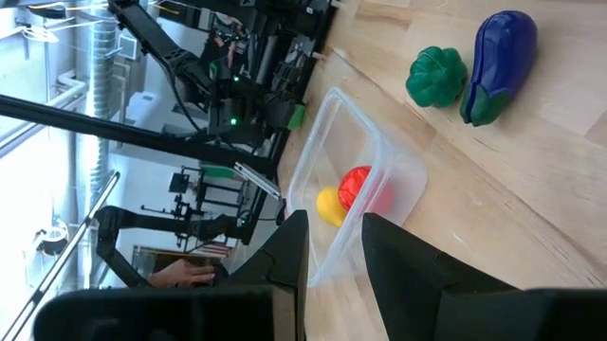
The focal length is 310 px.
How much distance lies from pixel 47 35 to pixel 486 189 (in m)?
4.435

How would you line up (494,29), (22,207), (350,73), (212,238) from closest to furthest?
(494,29) → (350,73) → (212,238) → (22,207)

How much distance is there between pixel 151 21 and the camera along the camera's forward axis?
0.520 m

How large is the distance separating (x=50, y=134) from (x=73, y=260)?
1.646m

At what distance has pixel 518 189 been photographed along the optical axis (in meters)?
0.197

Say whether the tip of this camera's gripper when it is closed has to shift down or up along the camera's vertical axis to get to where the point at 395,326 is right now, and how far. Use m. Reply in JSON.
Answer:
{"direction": "down", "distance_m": 0.021}

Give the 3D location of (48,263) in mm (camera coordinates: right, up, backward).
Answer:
(-3025, -1092, -3649)

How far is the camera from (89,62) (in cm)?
365.7

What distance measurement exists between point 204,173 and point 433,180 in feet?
15.506

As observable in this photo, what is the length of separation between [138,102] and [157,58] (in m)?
4.658

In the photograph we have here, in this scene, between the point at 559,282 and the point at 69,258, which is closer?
the point at 559,282

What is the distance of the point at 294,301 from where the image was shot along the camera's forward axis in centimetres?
6.0

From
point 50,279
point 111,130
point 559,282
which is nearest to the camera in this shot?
point 559,282

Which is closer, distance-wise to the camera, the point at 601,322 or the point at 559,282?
the point at 601,322

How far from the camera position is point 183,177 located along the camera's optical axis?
4632mm

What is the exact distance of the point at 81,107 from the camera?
150.30 inches

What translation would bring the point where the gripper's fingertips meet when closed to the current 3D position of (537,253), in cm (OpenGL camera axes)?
(12.9, -2.9, -6.9)

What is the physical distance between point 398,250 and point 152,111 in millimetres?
5170

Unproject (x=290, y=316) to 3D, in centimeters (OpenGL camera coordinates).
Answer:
(-0.2, -2.4, -5.1)

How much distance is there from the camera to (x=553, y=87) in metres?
0.190

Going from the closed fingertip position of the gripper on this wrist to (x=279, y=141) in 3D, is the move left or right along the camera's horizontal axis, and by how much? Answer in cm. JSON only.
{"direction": "left", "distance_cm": 6.6}

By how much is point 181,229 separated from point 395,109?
76.3cm

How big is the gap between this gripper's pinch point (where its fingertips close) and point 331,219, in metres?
0.269

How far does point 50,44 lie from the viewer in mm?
3418

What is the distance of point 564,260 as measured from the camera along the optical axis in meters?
0.165

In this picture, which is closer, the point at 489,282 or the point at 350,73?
the point at 489,282

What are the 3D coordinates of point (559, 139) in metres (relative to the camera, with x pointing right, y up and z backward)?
(0.153, 0.020, -0.180)
